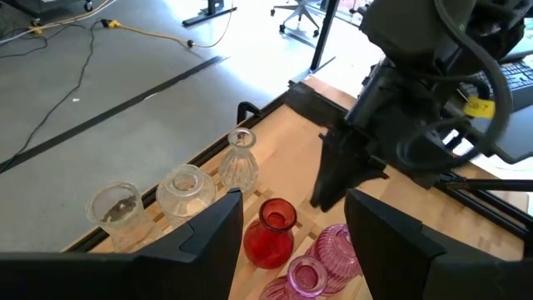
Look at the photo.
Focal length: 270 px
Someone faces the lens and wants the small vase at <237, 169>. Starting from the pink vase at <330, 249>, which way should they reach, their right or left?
Right.
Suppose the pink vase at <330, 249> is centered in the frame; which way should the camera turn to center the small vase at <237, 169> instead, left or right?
Left.
